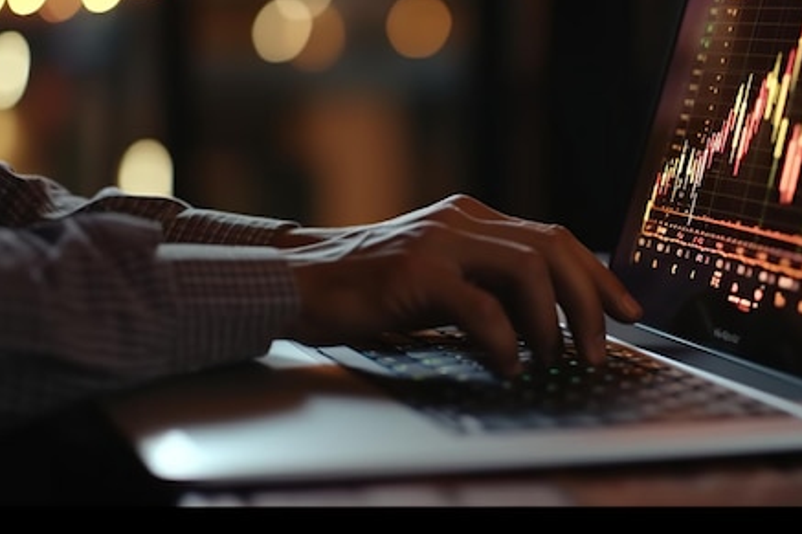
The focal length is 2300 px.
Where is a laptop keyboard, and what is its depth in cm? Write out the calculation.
Position in the image: (545, 388)
Endpoints: (358, 351), (777, 410)
Size in pixels = √((777 - 358)² + (410 - 351)²) = 423 px
Actual size ≈ 20.0 cm
Depth = focal length · actual size / size in pixels = 2300 · 20.0 / 423 = 108.7 cm
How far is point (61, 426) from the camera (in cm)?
107.0
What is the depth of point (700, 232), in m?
1.250
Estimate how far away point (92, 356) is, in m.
1.035
